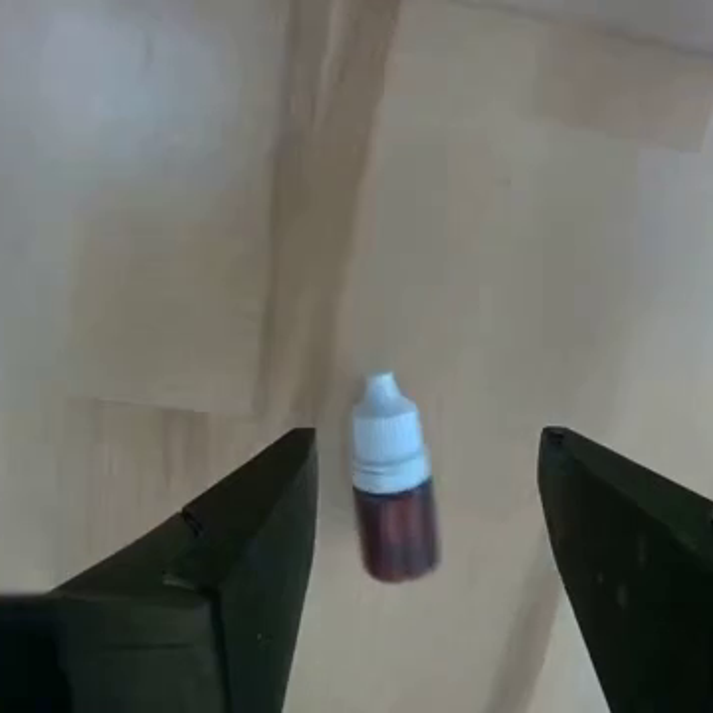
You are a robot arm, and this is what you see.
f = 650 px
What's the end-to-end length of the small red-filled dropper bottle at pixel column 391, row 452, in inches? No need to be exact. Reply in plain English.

Measured end to end, the small red-filled dropper bottle at pixel column 391, row 452 is approximately 2 inches.

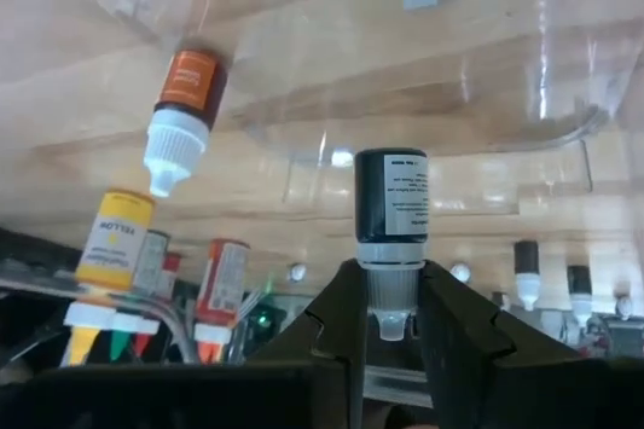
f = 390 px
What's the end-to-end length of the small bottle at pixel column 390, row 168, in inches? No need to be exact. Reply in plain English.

Measured end to end, the small bottle at pixel column 390, row 168 is approximately 2 inches.

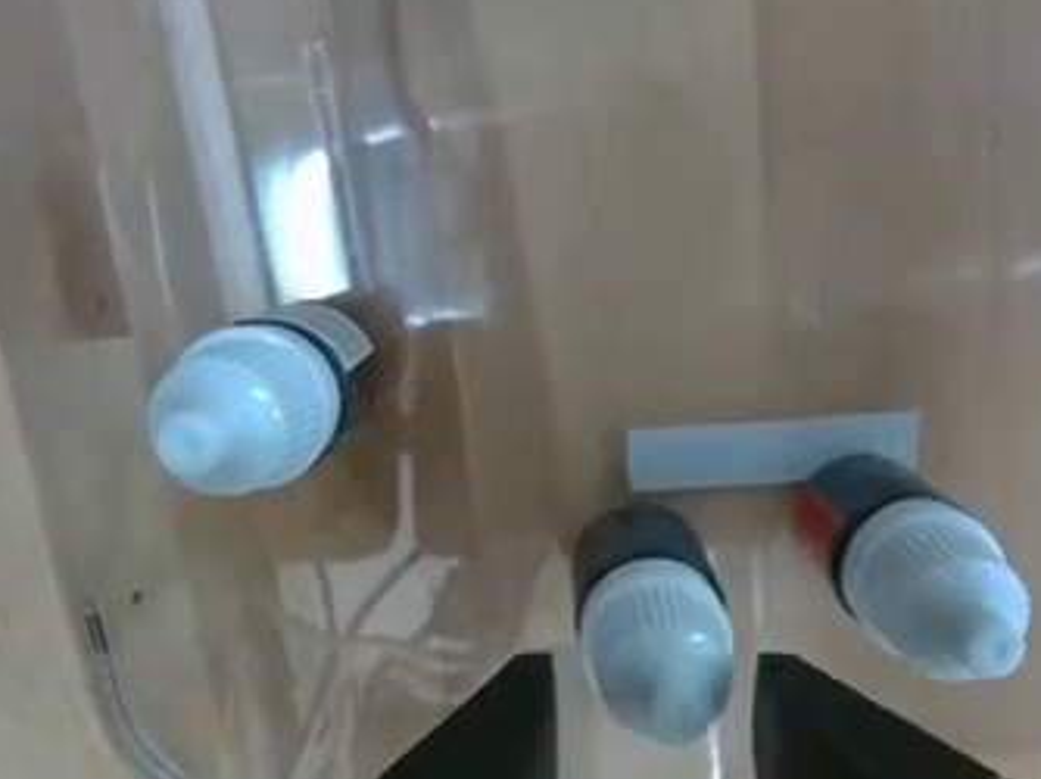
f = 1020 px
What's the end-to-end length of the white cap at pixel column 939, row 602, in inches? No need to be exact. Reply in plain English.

Measured end to end, the white cap at pixel column 939, row 602 is approximately 1 inch.

